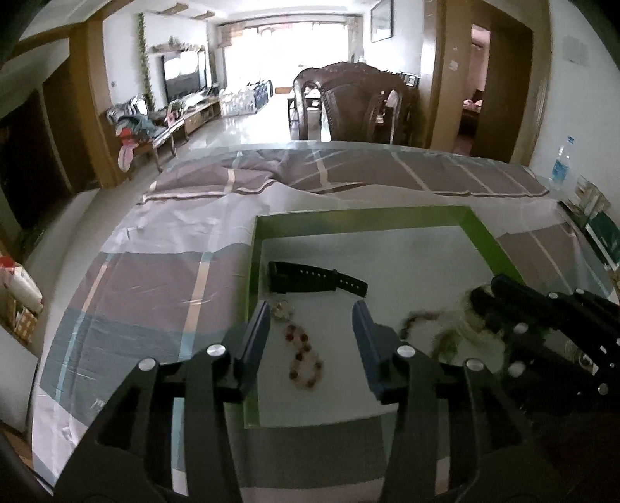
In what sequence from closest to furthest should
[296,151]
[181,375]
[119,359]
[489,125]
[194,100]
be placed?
[181,375], [119,359], [296,151], [489,125], [194,100]

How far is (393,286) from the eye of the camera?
0.822 ft

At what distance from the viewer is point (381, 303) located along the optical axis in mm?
242

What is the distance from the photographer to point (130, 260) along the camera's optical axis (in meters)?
0.300

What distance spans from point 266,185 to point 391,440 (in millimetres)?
429

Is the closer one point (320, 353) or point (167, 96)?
point (320, 353)

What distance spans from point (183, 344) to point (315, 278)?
0.164 meters

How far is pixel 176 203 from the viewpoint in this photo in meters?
0.406

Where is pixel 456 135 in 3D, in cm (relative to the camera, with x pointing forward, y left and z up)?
(179.2, -139.1, 104.8)

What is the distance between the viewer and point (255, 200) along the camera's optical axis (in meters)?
0.399

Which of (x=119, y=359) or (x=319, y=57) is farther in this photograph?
(x=319, y=57)

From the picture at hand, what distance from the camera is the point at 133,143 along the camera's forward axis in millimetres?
2002

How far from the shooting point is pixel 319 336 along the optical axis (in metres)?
0.223

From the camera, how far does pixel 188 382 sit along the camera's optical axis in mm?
58

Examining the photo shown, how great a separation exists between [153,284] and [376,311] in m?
0.285

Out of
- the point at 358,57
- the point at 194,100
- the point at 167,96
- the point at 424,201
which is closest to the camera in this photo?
the point at 424,201

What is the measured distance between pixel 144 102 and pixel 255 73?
116.62 inches

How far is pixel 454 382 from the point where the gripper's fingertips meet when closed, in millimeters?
87

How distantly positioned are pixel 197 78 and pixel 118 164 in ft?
9.096

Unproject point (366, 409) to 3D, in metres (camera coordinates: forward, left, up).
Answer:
(0.169, -0.049, -0.145)

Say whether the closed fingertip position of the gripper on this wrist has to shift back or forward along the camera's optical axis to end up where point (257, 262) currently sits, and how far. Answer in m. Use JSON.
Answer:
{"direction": "forward", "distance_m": 0.102}

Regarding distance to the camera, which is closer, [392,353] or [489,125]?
[392,353]

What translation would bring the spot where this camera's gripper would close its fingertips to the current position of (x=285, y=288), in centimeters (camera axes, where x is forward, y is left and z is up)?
(12.1, 2.7, -1.1)

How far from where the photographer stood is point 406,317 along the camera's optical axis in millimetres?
230

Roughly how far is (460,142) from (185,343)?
4.147 meters

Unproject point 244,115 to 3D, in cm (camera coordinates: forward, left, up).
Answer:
(389.7, 123.8, 243.4)

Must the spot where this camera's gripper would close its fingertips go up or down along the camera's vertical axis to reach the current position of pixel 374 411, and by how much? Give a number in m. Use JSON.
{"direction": "down", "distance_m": 0.112}
